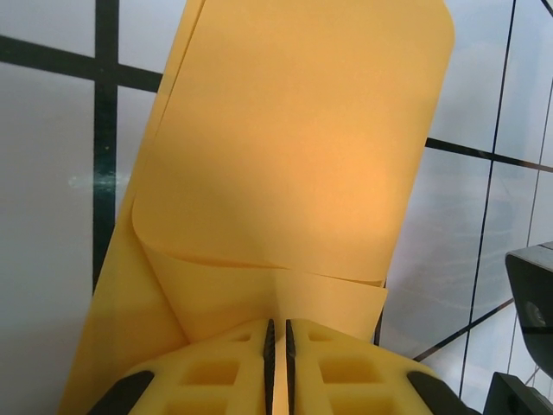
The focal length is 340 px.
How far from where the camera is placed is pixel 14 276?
2.25 inches

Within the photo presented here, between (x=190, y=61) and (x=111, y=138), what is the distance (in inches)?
0.92

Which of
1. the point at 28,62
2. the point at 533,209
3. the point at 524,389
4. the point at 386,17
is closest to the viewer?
the point at 28,62

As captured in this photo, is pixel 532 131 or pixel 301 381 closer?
pixel 301 381

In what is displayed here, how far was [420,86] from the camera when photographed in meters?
0.130

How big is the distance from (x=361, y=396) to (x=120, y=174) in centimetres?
6.0

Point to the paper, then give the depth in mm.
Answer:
[294, 156], 94 mm

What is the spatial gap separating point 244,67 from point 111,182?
40 millimetres

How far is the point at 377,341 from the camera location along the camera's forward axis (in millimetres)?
135

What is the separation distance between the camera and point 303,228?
0.329 feet

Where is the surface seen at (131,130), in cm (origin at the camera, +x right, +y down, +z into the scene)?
(-2.8, -1.5, 6.6)

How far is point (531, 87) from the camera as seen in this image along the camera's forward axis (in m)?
0.218

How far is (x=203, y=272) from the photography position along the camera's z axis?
8.0 centimetres

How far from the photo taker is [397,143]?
0.125 metres

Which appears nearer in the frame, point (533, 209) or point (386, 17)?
point (386, 17)

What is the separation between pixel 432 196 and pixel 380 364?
0.102 m

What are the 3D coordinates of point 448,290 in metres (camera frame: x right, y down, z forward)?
(0.088, 0.042, 0.173)

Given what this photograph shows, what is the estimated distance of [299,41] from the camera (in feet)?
0.292
